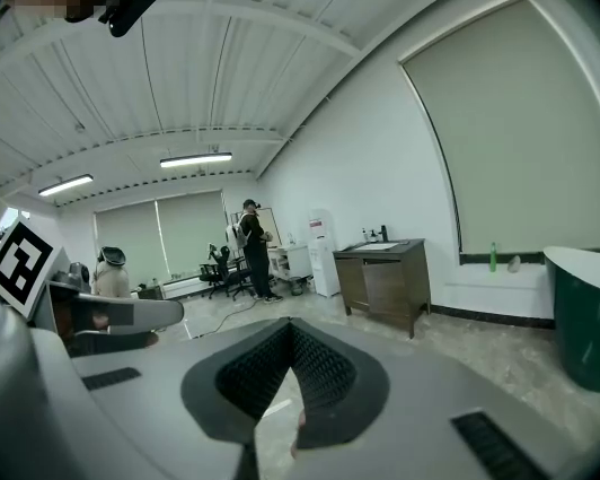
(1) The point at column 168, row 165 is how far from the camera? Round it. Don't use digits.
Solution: Two hundred twelve centimetres.
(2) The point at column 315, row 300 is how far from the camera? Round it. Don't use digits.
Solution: Two hundred forty-three centimetres.
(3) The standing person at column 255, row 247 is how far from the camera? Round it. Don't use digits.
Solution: Two hundred sixty-six centimetres.
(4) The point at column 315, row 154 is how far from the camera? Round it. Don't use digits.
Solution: Two hundred forty-three centimetres.
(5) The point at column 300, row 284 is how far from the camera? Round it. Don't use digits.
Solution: Two hundred ninety-three centimetres.
